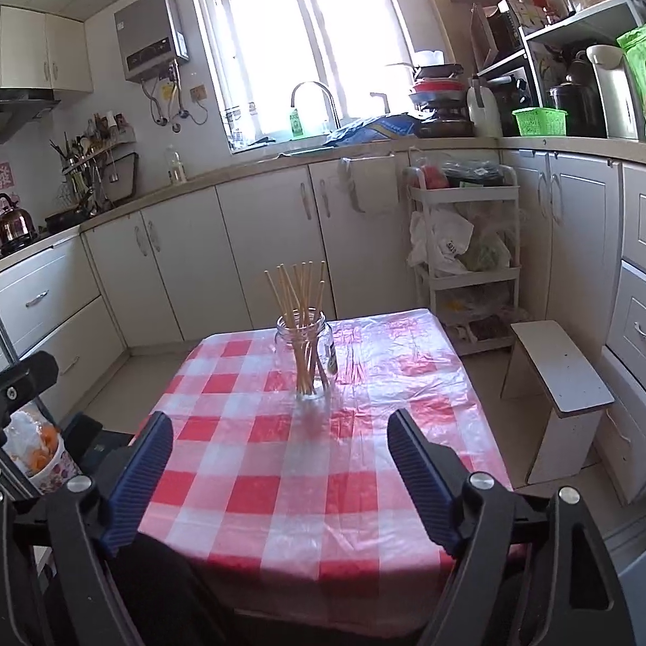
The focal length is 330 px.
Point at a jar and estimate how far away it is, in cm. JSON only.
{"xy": [306, 362], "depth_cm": 47.4}
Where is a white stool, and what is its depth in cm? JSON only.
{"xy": [546, 357], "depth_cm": 63.2}
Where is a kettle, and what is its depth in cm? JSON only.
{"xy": [12, 228], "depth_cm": 118.1}
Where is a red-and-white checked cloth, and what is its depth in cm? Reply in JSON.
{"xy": [279, 493], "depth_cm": 34.4}
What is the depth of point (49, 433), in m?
0.750
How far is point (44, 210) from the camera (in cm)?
162.2
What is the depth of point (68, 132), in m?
1.572
